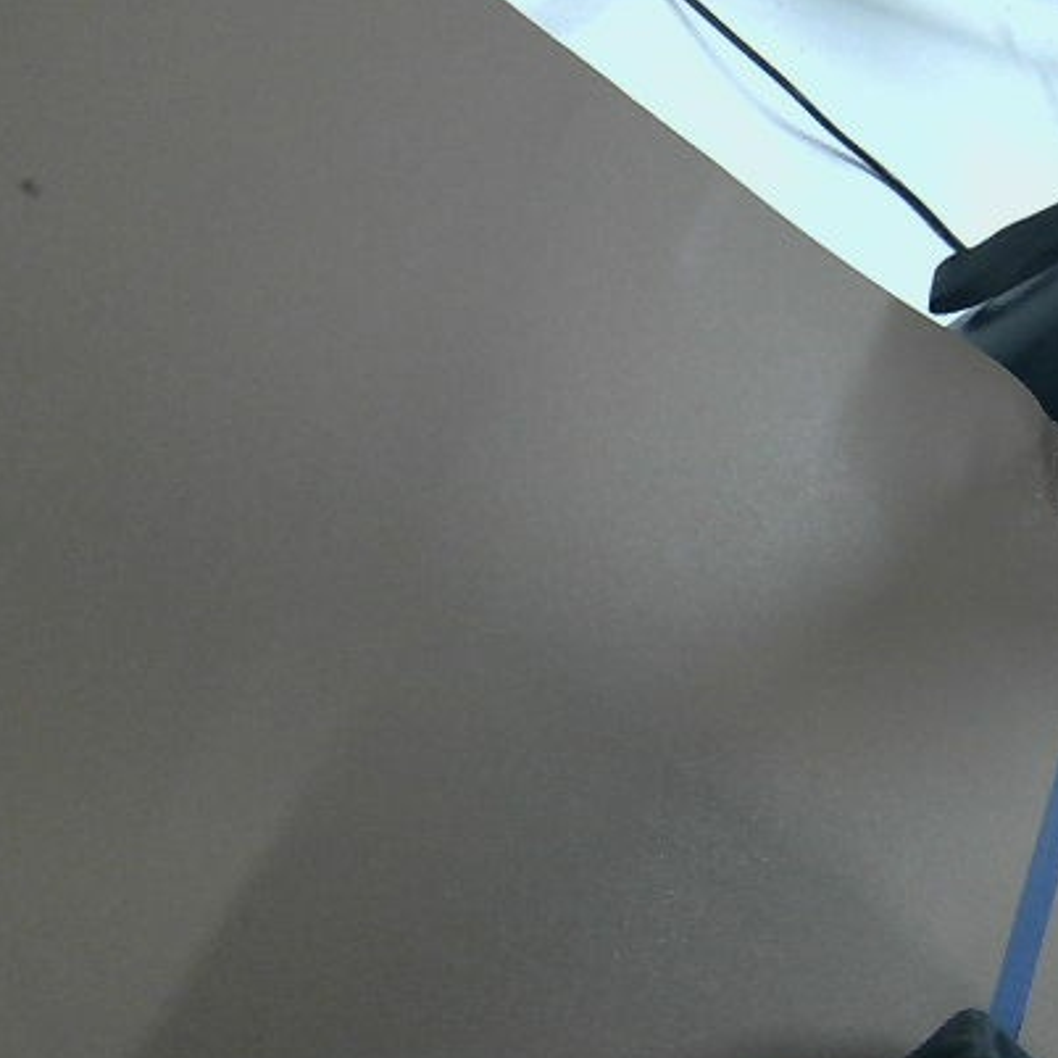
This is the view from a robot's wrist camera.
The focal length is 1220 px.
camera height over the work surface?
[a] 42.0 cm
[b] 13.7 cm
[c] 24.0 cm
[c] 24.0 cm
